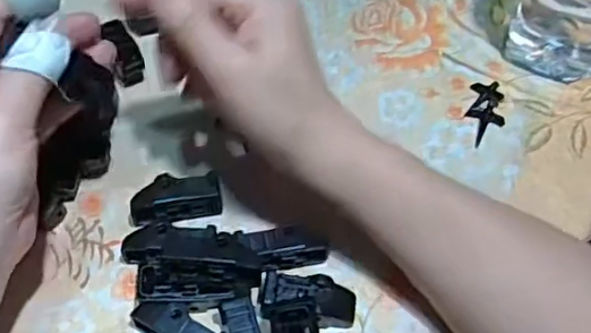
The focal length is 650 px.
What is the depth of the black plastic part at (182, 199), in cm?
35.8
